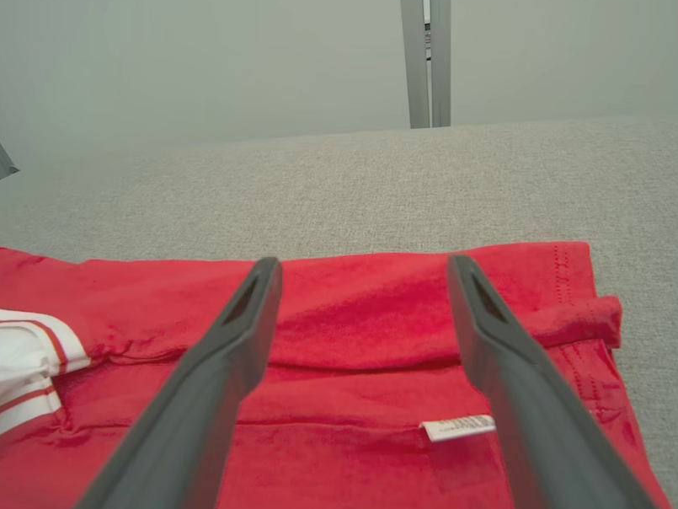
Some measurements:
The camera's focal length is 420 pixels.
(1) The small white label near column 458, row 428 or point column 14, row 429: which one is farther away from the camera?
a: the small white label near column 458, row 428
b: point column 14, row 429
Solution: b: point column 14, row 429
(2) How far away from the viewer does point column 146, row 321 sit?
a: 249mm
b: 651mm
c: 154mm
d: 402mm
Solution: a: 249mm
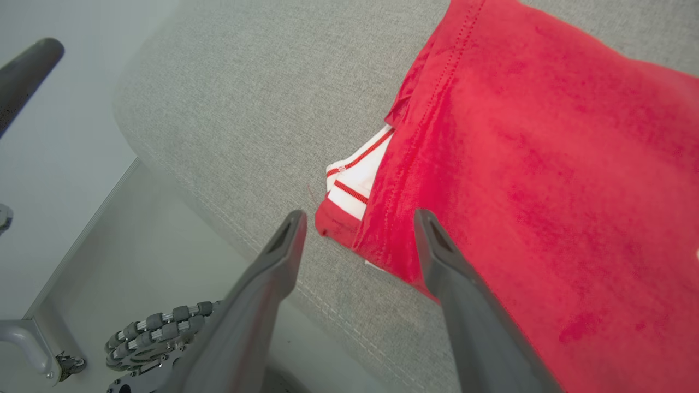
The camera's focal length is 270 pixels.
(3) Point column 474, row 135 or point column 72, row 116: which one is farther away from the camera?
a: point column 72, row 116
b: point column 474, row 135
Solution: a: point column 72, row 116
(4) How far away from the viewer does the red cloth near column 545, row 163 sit?
a: 82mm
b: 124mm
Solution: b: 124mm
